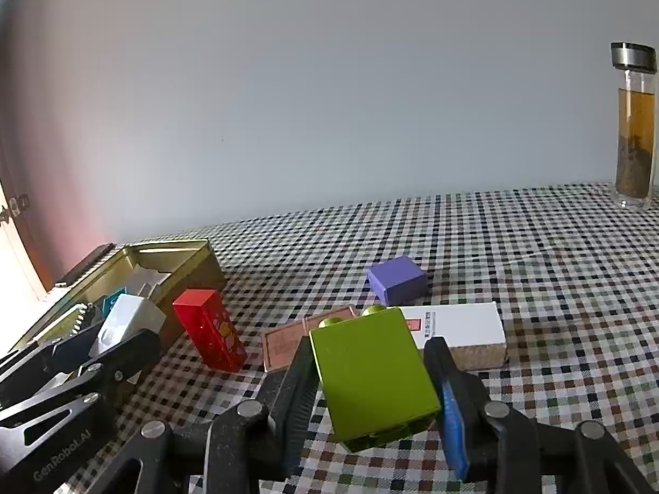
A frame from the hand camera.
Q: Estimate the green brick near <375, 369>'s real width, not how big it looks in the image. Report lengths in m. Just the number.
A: 0.030
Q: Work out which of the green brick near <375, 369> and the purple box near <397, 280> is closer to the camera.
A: green brick
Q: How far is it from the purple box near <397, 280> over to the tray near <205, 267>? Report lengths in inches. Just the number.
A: 7.6
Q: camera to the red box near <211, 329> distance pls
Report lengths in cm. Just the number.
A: 19.9
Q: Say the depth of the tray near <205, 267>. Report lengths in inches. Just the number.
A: 11.9
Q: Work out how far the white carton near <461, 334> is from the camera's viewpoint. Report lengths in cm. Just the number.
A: 18.2
